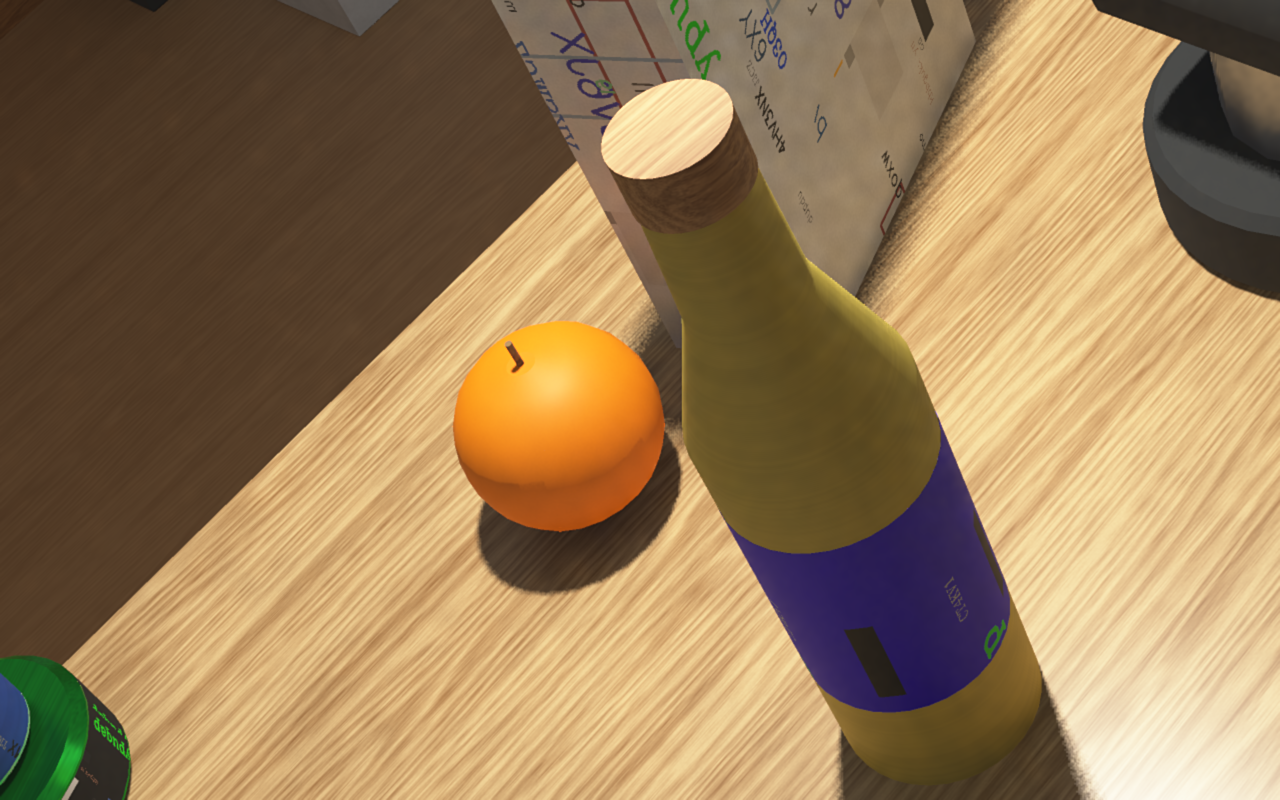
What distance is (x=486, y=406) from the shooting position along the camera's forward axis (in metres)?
0.659

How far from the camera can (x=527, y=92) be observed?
247.6 centimetres

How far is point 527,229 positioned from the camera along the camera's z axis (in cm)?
80.5

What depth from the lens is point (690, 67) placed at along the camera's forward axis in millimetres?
608

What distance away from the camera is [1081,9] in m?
0.770

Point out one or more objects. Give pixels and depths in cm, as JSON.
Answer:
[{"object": "bottle", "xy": [825, 456], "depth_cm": 48.2}]

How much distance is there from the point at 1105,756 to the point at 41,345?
2.120 m

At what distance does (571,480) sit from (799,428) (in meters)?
0.186

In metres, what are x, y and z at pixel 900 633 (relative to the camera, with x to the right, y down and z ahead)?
(0.067, 0.060, 0.530)

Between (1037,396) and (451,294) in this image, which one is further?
(451,294)

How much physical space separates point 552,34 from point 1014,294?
18.3 centimetres

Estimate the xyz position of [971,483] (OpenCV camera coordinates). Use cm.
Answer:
(10.4, 2.6, 64.8)

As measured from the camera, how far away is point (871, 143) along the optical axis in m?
0.714

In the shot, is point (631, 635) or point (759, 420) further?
point (631, 635)

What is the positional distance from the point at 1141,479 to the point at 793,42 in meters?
0.175

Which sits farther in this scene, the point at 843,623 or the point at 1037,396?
the point at 1037,396

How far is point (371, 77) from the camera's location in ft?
8.578

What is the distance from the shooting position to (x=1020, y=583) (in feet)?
2.026
